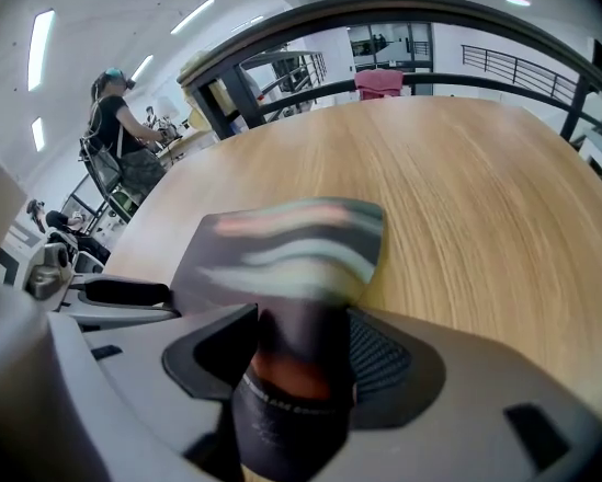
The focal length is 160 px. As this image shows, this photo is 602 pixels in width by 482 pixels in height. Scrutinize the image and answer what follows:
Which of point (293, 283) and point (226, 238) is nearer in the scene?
point (293, 283)

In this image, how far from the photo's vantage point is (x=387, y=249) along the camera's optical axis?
12.3cm

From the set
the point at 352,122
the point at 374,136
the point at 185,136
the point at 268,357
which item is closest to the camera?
the point at 268,357

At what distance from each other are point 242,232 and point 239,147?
27.8 centimetres

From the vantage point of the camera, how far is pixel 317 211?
15.6 centimetres

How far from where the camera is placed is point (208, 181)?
290 mm

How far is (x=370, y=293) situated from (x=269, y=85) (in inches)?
58.77

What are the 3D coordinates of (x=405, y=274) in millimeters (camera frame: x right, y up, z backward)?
(76, -25, -109)

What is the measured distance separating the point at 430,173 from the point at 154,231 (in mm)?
459

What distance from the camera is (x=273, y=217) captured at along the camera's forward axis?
0.570 ft

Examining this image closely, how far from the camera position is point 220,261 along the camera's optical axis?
16.6cm

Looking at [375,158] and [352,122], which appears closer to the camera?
[375,158]

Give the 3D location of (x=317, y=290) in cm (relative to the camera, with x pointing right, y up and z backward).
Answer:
(1.1, -3.5, -11.3)

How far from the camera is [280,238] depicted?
0.495 feet

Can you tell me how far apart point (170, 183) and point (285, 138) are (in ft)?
1.212

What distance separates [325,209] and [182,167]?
0.537m

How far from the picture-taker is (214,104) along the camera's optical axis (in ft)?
1.433

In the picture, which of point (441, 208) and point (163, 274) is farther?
point (163, 274)

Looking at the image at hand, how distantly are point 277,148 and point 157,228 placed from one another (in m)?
0.288

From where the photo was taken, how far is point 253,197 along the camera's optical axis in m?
0.210

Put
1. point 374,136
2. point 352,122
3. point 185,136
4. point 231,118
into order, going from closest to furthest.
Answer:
1. point 374,136
2. point 352,122
3. point 231,118
4. point 185,136

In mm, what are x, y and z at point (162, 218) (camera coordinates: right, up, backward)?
(-287, 42, -280)

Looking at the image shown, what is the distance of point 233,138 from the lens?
402 millimetres
